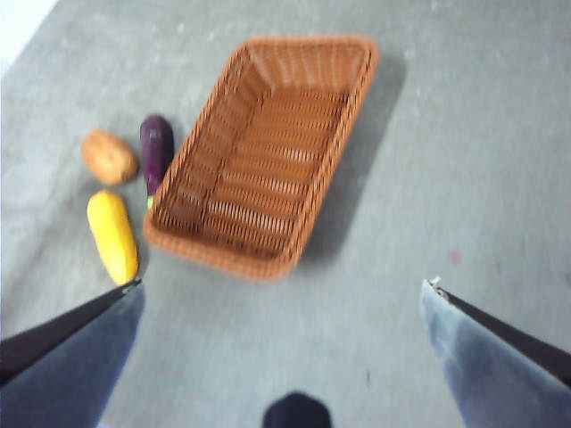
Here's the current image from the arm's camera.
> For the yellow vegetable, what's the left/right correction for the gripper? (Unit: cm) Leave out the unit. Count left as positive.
21.9
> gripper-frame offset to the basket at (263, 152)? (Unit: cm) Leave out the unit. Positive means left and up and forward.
3.5, -3.9, 37.7
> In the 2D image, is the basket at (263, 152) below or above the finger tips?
above
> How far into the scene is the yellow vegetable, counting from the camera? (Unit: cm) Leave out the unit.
49.3
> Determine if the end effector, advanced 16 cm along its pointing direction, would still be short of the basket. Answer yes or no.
yes
